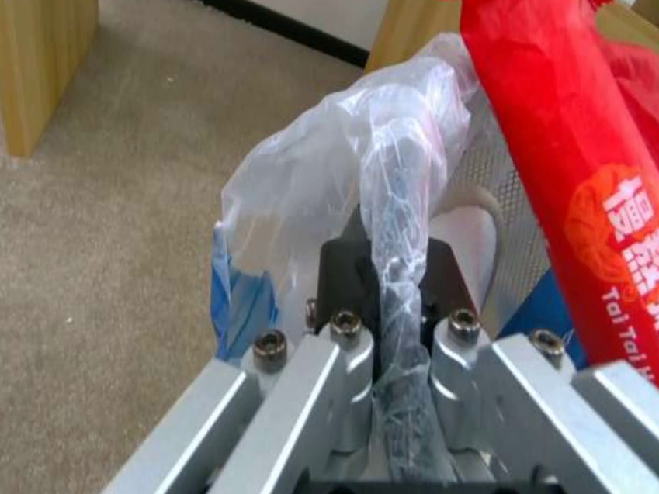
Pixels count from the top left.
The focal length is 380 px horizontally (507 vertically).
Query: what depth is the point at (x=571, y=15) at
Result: The depth is 11.2 centimeters.
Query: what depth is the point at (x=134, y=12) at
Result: The depth is 96.5 centimeters.
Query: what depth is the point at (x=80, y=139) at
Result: The depth is 66.5 centimeters.
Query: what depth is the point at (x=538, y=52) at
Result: The depth is 11.3 centimeters.
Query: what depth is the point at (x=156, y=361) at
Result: The depth is 49.6 centimeters.
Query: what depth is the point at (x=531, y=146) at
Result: The depth is 12.1 centimeters.
